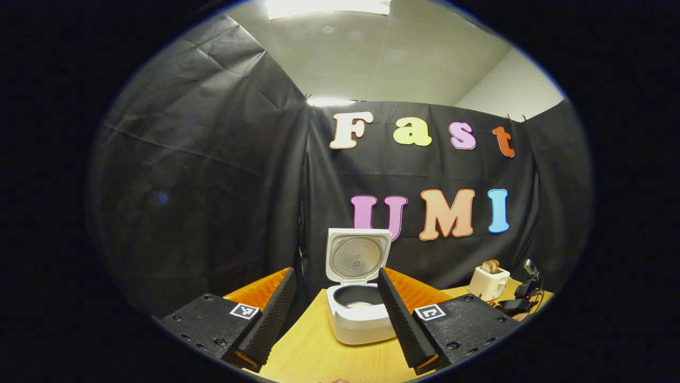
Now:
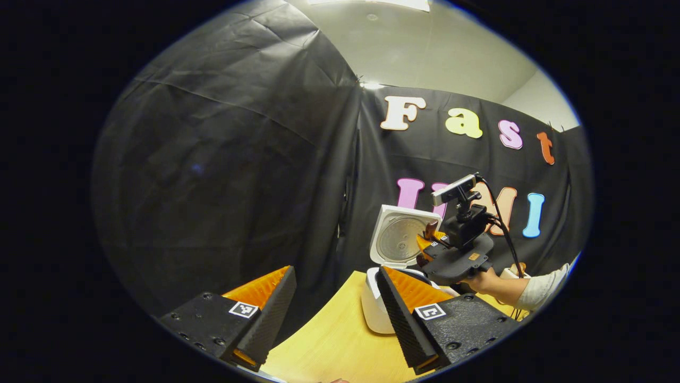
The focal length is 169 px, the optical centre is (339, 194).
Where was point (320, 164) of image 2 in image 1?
[270, 192]
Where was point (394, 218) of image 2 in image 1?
[342, 240]
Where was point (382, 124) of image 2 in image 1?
[331, 144]
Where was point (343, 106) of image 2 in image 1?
[291, 130]
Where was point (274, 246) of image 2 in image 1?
[236, 274]
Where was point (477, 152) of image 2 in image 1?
[427, 160]
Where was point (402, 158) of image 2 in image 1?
[353, 176]
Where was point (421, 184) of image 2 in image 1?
[373, 199]
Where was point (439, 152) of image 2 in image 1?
[388, 166]
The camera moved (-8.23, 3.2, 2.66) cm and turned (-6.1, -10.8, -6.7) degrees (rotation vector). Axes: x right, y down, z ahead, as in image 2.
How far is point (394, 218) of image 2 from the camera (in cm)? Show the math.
Match in image 1: (342, 240)
Lens distortion: too large to triangulate
Depth by eye ≈ 53.9 cm
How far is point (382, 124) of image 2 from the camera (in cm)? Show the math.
Match in image 1: (331, 144)
Lens distortion: too large to triangulate
Depth by eye ≈ 96.6 cm
